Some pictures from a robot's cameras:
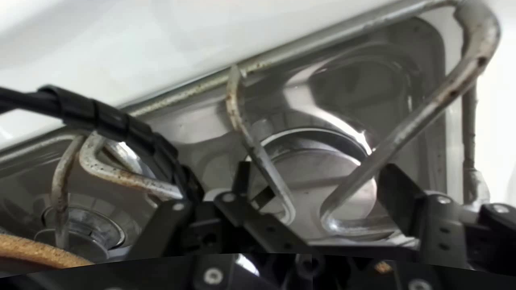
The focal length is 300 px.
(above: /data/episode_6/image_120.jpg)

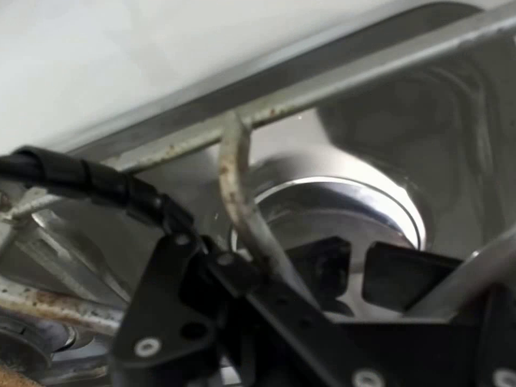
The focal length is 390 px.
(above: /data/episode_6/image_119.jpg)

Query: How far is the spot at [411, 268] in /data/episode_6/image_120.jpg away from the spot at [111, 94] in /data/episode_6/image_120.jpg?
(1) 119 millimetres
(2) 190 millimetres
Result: (2) 190 millimetres
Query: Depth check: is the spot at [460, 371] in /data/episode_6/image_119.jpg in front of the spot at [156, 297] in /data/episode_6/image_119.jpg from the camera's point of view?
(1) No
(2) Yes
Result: (2) Yes
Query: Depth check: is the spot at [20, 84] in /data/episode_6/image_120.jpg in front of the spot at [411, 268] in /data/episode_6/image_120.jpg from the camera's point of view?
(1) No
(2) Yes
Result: (1) No
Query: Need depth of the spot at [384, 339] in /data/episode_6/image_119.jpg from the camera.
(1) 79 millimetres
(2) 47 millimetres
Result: (1) 79 millimetres
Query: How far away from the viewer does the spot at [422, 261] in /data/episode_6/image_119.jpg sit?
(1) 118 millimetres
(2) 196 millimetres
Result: (1) 118 millimetres
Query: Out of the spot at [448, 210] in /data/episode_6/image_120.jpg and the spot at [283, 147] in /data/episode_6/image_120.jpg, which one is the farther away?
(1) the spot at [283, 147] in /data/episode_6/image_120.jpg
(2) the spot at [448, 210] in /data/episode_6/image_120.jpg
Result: (1) the spot at [283, 147] in /data/episode_6/image_120.jpg
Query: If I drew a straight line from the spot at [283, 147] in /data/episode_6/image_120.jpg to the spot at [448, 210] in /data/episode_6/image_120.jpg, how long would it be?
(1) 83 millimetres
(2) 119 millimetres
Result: (2) 119 millimetres
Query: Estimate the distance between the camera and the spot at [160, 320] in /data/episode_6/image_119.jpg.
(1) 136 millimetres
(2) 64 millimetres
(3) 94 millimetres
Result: (3) 94 millimetres
